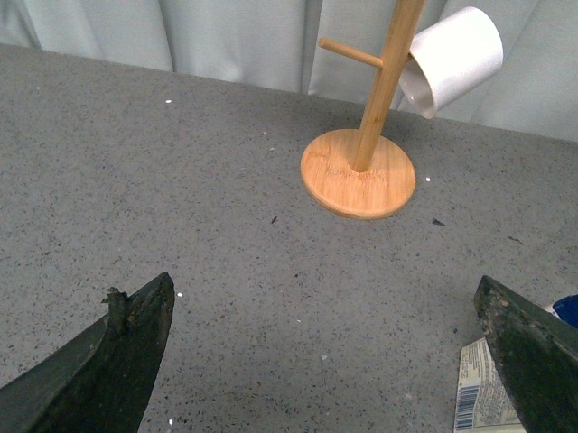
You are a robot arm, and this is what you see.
- How far forward along the gripper's axis does the cup at (x=456, y=53) sit relative to the gripper's fingertips? Reply in plain English.
- Around 9.5 in forward.
- Based on the wrist camera, what up or down move of the end effector aligns it with the cup at (x=456, y=53)? Reply in plain English.
- 1.6 in up in the wrist view.
